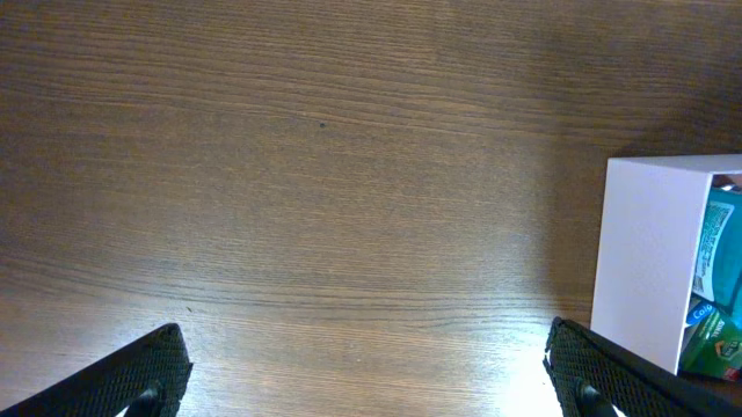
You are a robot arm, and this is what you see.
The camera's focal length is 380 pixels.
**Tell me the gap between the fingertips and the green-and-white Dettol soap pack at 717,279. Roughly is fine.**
0.23 metres away.

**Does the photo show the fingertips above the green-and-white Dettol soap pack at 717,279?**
No.

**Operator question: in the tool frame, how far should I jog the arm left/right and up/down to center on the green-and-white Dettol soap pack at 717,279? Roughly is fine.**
Shift 0.20 metres right and 0.06 metres down.

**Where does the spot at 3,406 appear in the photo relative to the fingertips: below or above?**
The spot at 3,406 appears below the fingertips in the photo.

